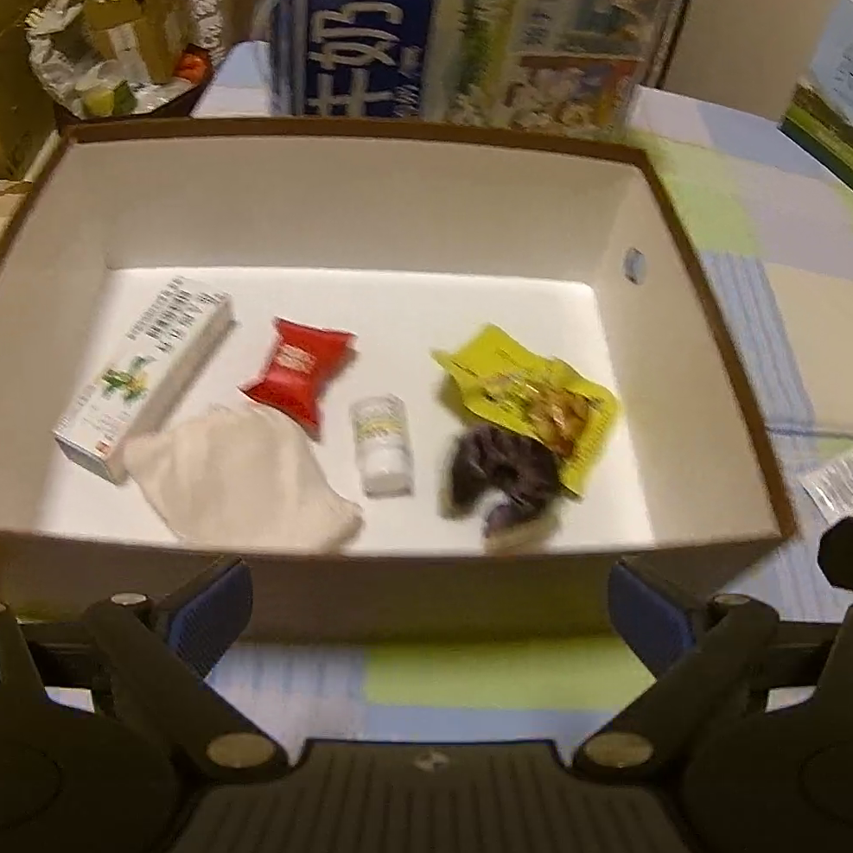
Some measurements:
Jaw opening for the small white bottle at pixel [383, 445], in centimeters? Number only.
2.8
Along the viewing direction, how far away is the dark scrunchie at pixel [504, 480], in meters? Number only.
0.309
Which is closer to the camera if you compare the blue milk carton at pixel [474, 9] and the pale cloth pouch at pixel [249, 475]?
pale cloth pouch
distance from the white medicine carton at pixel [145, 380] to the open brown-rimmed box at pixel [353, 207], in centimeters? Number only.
15.8
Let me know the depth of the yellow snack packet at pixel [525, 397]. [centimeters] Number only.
35.2
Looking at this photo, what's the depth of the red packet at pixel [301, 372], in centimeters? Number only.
33.7
